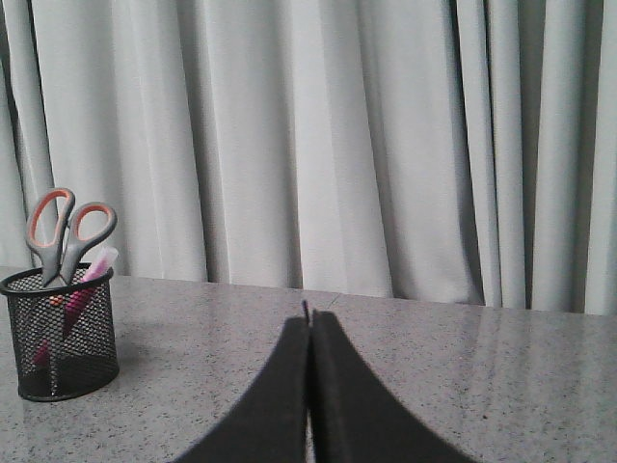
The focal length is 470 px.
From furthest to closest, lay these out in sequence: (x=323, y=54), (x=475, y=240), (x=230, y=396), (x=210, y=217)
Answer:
(x=210, y=217), (x=475, y=240), (x=323, y=54), (x=230, y=396)

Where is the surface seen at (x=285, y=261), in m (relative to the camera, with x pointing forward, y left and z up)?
(0.709, 0.040, -0.061)

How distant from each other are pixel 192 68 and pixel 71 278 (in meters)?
0.392

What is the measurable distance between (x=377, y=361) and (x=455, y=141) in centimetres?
31.2

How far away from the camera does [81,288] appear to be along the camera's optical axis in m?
0.414

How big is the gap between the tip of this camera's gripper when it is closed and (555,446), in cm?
28.8

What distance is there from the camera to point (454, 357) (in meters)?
0.456

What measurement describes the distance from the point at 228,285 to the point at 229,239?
6.9 centimetres

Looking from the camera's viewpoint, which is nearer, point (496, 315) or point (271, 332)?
point (271, 332)

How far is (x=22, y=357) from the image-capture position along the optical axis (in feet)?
1.348

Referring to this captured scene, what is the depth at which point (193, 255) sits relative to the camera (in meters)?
0.739

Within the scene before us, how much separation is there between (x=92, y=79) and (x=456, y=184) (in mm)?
582

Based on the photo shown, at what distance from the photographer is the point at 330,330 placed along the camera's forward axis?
10.1cm

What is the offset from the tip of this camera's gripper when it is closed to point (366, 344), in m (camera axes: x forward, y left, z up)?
(0.371, -0.056, -0.095)

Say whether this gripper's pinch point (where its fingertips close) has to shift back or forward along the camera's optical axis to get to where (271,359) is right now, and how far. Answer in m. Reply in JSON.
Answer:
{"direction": "back", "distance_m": 0.027}

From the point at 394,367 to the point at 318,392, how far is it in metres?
0.373

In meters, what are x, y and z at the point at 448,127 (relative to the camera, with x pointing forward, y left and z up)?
(0.610, -0.176, 0.121)

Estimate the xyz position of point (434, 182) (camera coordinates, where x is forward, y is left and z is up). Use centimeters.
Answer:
(63.3, -16.4, 5.2)

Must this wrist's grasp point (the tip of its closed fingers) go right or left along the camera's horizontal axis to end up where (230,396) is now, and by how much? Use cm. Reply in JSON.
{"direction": "left", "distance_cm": 6.8}

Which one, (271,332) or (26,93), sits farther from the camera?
(26,93)

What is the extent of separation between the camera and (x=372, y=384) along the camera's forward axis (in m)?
0.081

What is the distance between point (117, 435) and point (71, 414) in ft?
0.184

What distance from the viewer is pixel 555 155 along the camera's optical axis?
569 mm

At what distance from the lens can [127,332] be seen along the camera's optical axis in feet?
1.761

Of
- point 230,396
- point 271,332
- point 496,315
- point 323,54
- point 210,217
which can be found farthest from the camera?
point 210,217

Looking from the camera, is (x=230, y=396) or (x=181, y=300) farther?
(x=181, y=300)

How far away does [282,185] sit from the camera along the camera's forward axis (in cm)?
70.0
